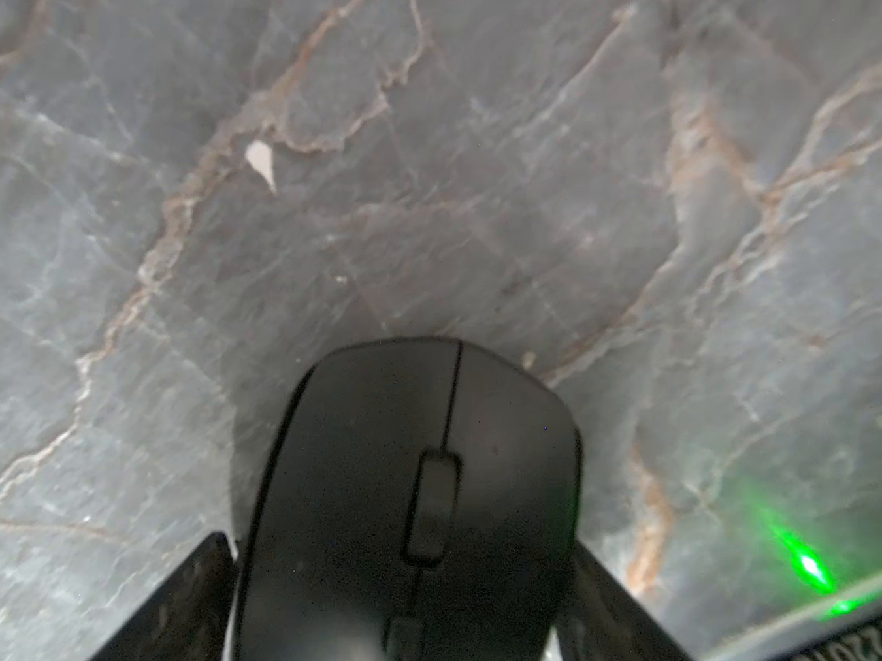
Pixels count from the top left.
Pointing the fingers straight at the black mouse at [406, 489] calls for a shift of 0.1 cm to the right and 2.9 cm up.
